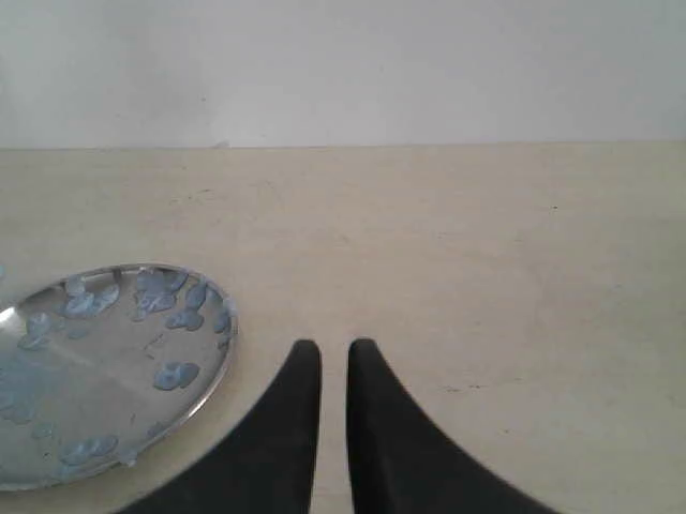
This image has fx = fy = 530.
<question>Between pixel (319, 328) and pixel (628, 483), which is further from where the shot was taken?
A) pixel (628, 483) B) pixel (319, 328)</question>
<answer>B) pixel (319, 328)</answer>
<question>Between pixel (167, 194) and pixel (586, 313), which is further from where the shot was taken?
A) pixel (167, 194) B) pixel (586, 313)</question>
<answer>A) pixel (167, 194)</answer>
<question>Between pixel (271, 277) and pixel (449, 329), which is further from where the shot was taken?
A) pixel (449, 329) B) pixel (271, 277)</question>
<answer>B) pixel (271, 277)</answer>
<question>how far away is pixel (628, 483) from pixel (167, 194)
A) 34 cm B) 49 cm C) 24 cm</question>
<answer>B) 49 cm</answer>
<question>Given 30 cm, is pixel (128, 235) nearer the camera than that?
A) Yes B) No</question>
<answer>B) No</answer>
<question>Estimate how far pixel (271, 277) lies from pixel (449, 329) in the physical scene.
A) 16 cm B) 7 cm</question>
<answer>A) 16 cm</answer>
